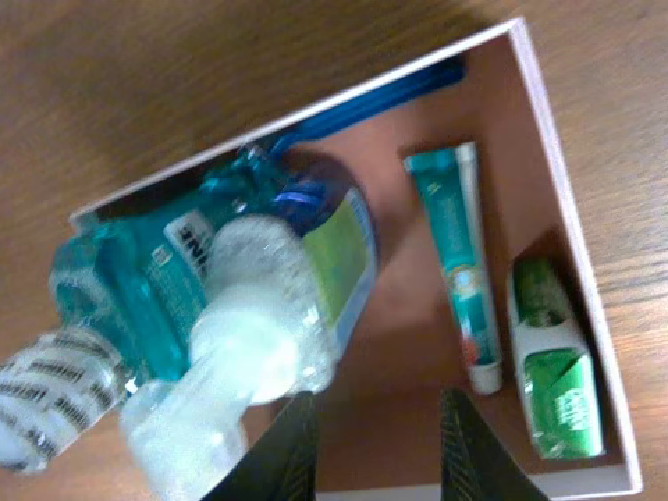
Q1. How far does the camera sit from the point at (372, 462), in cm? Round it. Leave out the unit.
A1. 26

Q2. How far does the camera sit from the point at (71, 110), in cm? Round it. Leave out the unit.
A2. 29

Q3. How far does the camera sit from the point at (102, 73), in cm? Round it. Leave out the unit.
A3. 28

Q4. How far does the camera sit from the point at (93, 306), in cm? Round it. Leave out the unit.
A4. 16

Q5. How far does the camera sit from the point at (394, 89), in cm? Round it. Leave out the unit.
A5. 22

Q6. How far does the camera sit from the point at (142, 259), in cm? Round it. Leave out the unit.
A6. 17

